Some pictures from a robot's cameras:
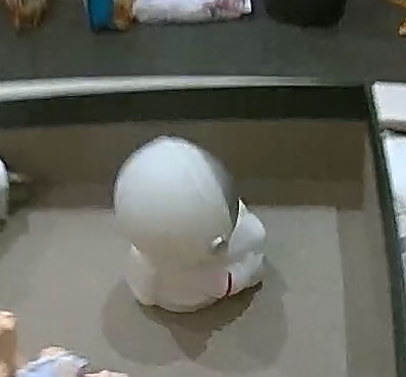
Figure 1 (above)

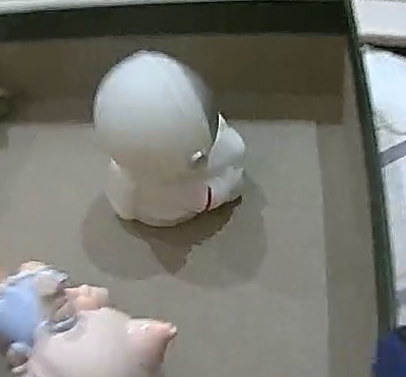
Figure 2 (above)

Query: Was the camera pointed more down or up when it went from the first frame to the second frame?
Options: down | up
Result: down
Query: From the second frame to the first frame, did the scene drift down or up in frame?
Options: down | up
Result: down
